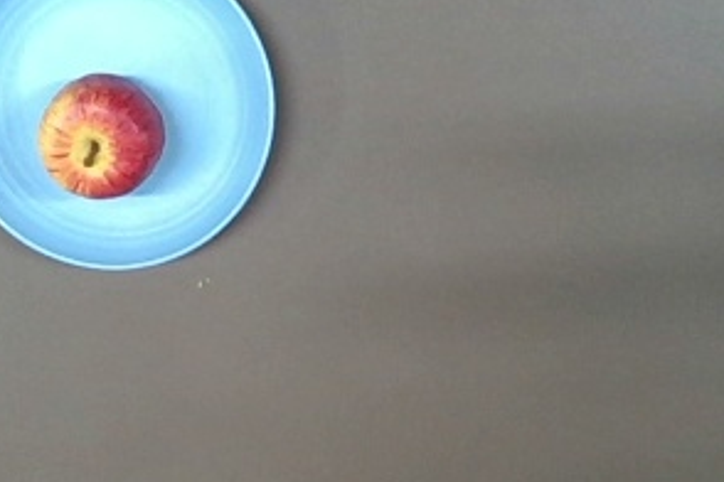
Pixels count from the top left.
Q: So the gripper opens to 0.03 m. Is the red apple narrow enough for it? Answer in JSON.
A: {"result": false}
Q: Hey, the place where the red apple at (104, 138) is: how would the light blue plate at (203, 153) have to move to get there, in the camera's left/right, up/down and forward/back? Answer in metres. Use signs: + is right and down and forward. Answer in JSON.
A: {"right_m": -0.051, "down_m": -0.004, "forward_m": -0.055}
